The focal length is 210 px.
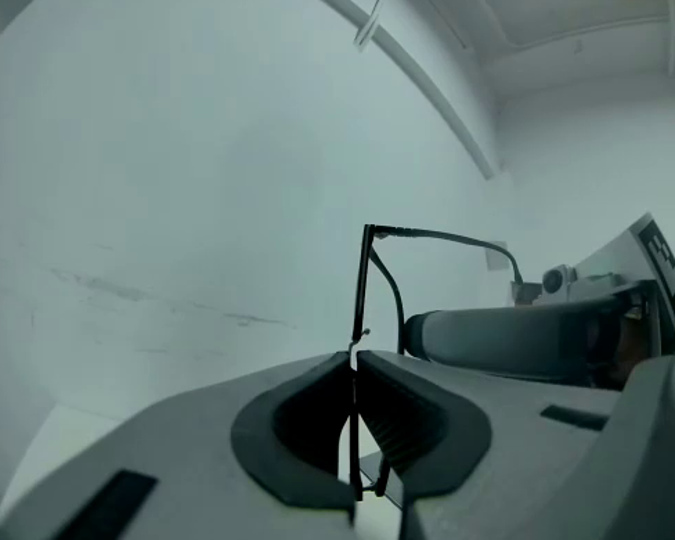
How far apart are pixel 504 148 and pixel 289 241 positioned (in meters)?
2.03

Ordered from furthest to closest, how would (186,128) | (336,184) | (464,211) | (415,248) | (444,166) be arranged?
(464,211), (444,166), (415,248), (336,184), (186,128)

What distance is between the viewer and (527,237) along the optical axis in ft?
3.76

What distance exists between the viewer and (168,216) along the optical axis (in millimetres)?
381

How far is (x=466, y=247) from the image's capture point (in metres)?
1.25

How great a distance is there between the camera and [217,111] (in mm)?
406

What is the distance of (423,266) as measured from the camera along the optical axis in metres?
0.94

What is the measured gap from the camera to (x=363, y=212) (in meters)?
0.70

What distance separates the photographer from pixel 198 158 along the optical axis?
1.319ft

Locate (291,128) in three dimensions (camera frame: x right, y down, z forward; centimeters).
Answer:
(-14.2, -41.3, 52.6)

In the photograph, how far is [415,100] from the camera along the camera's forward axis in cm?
89.7

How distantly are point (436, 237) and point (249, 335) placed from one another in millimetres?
937

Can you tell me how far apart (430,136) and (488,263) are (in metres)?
0.95

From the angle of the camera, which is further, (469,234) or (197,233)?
(469,234)

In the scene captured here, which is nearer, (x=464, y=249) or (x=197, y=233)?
(x=197, y=233)

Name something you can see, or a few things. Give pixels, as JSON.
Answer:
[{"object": "glasses", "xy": [361, 292]}]

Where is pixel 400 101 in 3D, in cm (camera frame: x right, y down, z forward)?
(30.7, -83.5, 81.8)

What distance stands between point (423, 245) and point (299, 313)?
667 mm
